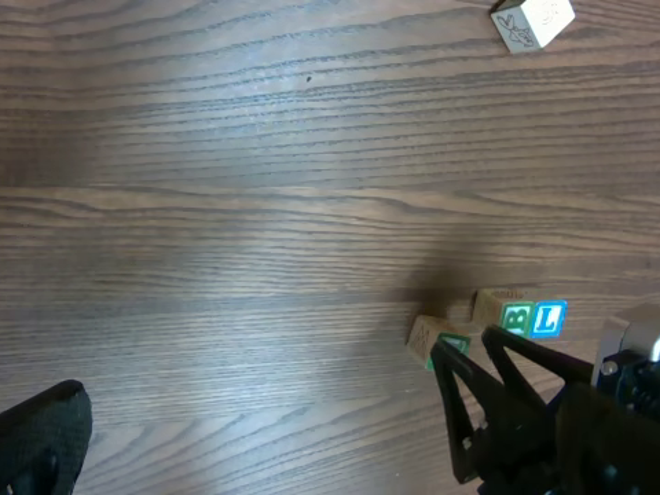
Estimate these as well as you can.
How far laterally do the gripper fingers have to travel to be aligned with the green-faced block at <517, 311>?
(A) 15 cm left (B) 15 cm right
B
If the gripper were to line up with the blue-L block at <549, 318>, would it shift left or right?
(A) right (B) left
A
How far off is the green-faced block at <517, 311> from whoever took this picture?
(A) 33 cm (B) 51 cm (C) 21 cm (D) 14 cm
A
